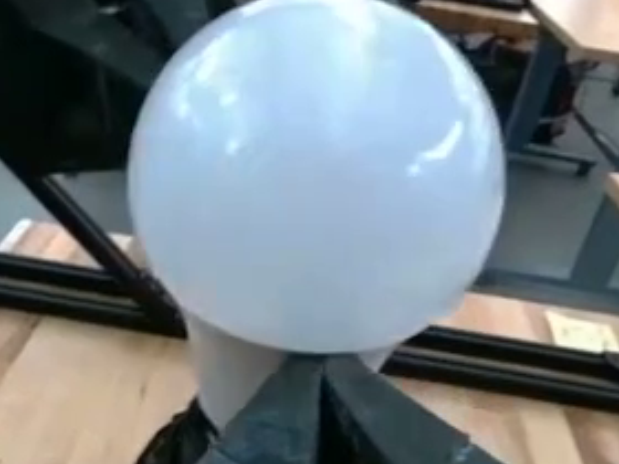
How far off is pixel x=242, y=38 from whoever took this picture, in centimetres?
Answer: Pixel x=242, y=38 lies at roughly 10.7 cm from the camera.
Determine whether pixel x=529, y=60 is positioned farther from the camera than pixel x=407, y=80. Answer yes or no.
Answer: yes
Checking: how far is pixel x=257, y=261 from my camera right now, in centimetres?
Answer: The estimated depth of pixel x=257, y=261 from the camera is 10.3 cm.
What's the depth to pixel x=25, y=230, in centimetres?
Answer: From the viewpoint of this photo, pixel x=25, y=230 is 81.4 cm away.
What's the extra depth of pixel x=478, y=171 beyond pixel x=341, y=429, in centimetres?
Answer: Depth-wise, pixel x=478, y=171 exceeds pixel x=341, y=429 by 2.1 cm.
